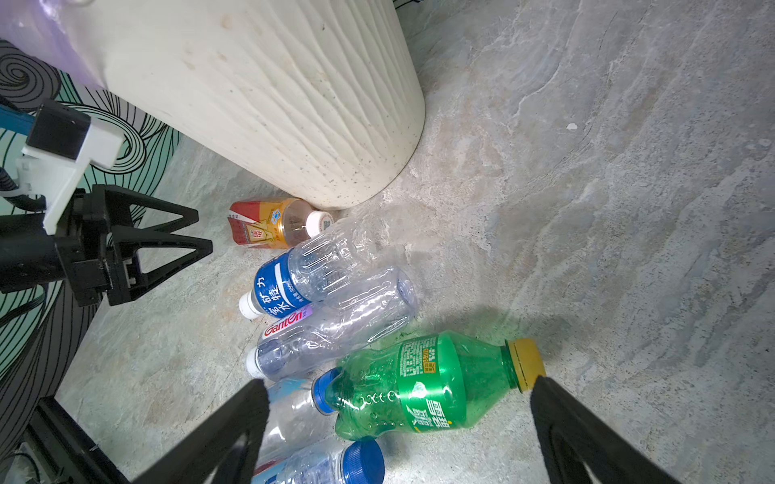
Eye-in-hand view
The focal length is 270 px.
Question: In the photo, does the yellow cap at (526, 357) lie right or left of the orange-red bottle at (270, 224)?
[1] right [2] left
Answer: 1

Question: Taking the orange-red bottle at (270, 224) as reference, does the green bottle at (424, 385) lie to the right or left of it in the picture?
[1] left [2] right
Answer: 2

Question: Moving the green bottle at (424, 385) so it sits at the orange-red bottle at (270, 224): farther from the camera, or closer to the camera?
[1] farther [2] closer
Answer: 1

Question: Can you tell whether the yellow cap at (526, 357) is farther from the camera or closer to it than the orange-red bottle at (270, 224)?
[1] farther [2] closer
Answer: 2

